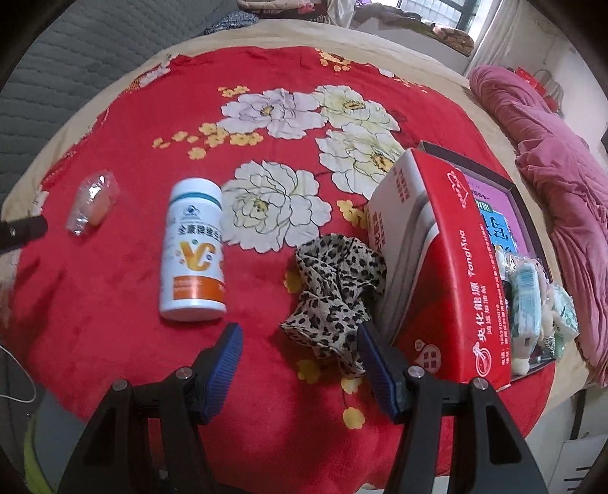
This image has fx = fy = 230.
Which one's further back, the surface at <256, 112> or the white vitamin bottle at <193, 247>?
Answer: The surface at <256, 112> is farther.
Which is the far one, the leopard-print scrunchie at <336, 289> or the surface at <428, 145>?
Answer: That's the surface at <428, 145>.
Estimate how far from the lens the surface at <335, 294> is.
Answer: It's 15.4 cm away.
checking depth order, the surface at <401, 144> or the surface at <348, 356> nearer the camera?
Answer: I'd say the surface at <348, 356>.
Tell me the distance from the camera to the surface at <380, 234>.
Answer: The surface at <380, 234> sits about 17.7 cm away.
please estimate depth for the surface at <307, 252>
Answer: Somewhere near 17.6 cm.
